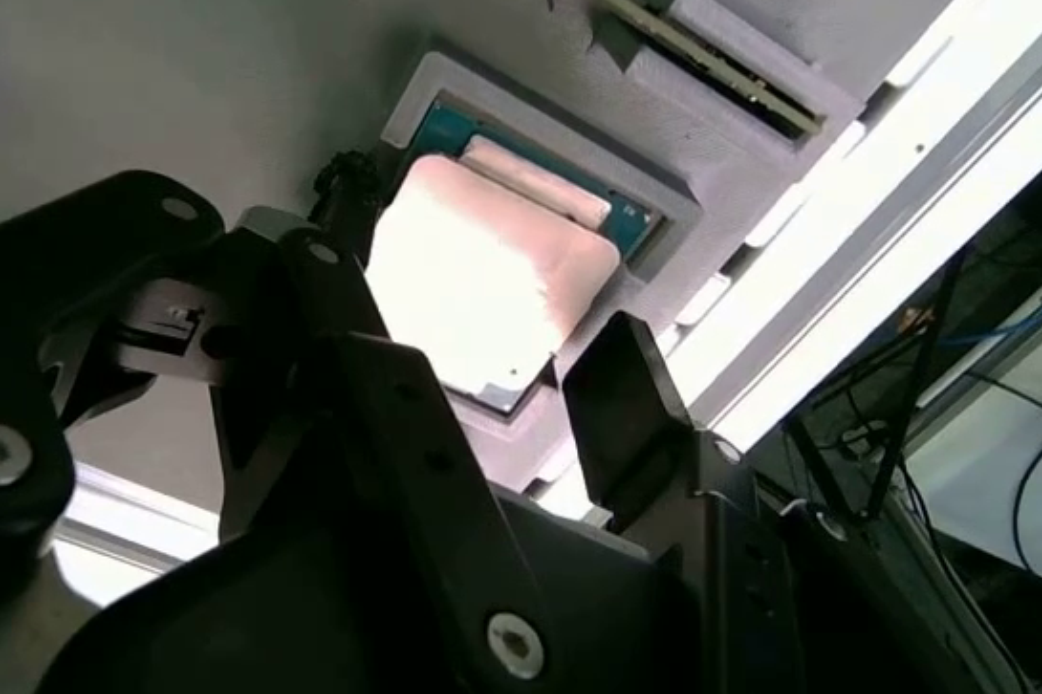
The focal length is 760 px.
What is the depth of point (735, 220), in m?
0.151
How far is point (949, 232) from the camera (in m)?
0.157
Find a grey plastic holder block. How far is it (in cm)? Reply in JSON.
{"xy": [433, 77], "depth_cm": 12.4}
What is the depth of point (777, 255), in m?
0.162
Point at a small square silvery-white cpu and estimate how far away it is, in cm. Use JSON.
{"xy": [488, 262], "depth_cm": 13.9}
